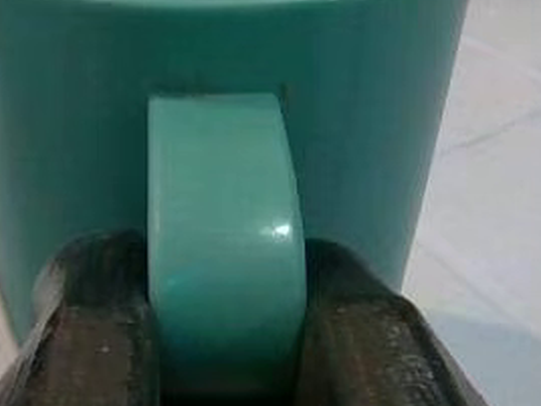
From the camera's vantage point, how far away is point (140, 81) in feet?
0.313

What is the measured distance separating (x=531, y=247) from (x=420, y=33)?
0.143 meters

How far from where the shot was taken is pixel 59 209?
113mm

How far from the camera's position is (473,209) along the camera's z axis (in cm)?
25.2

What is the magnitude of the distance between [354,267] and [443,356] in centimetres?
1.4

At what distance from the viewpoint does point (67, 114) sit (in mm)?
102

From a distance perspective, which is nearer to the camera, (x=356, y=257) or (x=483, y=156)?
(x=356, y=257)

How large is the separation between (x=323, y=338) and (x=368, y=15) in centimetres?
4.4

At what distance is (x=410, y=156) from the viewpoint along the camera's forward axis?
129 mm

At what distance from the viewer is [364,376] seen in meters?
0.068

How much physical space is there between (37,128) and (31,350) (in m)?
0.046

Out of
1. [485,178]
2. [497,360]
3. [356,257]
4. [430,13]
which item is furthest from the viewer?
[485,178]

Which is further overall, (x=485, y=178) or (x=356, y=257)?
(x=485, y=178)

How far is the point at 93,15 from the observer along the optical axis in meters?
0.092

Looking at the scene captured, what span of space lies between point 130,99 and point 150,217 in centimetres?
2.2

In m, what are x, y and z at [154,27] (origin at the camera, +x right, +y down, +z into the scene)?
(-0.013, -0.020, 0.091)

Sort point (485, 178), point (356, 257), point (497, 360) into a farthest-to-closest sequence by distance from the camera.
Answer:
1. point (485, 178)
2. point (497, 360)
3. point (356, 257)

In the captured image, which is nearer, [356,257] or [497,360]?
[356,257]

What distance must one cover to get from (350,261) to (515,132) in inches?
9.01

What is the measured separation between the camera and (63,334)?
0.223ft

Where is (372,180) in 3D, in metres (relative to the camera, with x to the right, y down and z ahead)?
(0.014, -0.003, 0.121)

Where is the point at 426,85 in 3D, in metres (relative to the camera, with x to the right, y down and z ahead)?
(0.022, -0.016, 0.120)

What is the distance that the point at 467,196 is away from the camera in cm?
25.7
